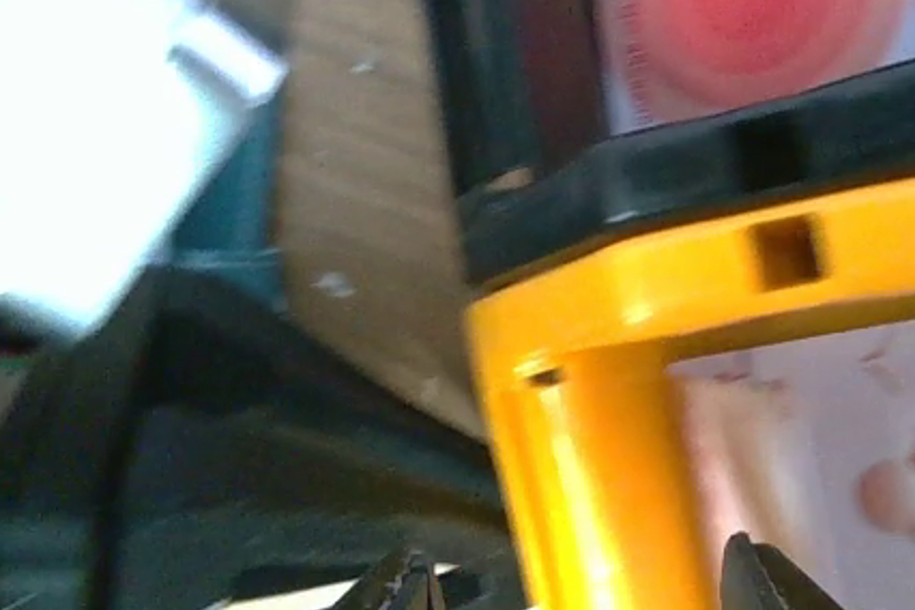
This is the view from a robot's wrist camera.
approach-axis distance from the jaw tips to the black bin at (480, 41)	58 millimetres.
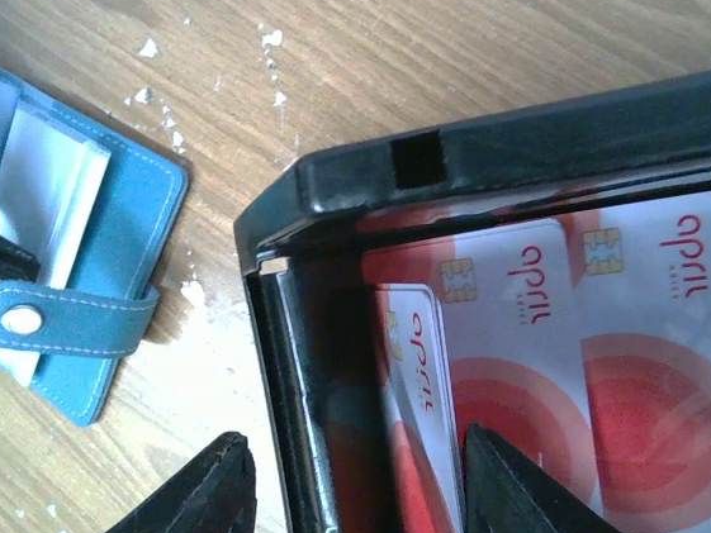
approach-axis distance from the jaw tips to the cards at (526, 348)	30 millimetres.
